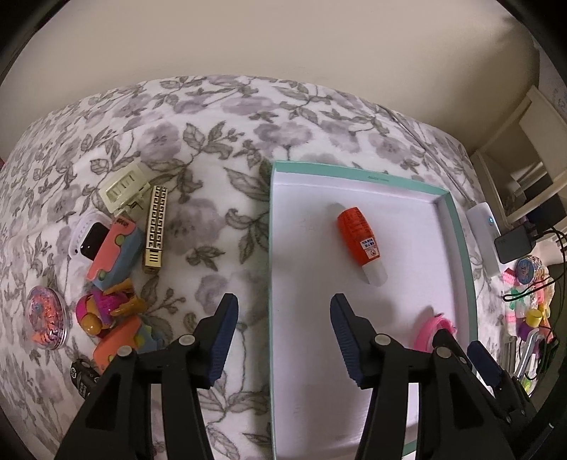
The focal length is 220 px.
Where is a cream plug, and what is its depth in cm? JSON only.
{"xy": [122, 188], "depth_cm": 16.8}
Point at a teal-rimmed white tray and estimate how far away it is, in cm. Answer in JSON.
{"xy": [457, 227], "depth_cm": 20.7}
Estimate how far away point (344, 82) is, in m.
0.30
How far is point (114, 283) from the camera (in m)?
0.15
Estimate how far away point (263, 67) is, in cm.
28.2
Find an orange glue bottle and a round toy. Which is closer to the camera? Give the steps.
Orange glue bottle: pixel (360, 238), depth ≈ 18.4 cm
Round toy: pixel (103, 311), depth ≈ 11.3 cm
Depths: 11.3 < 18.4
Closer: round toy
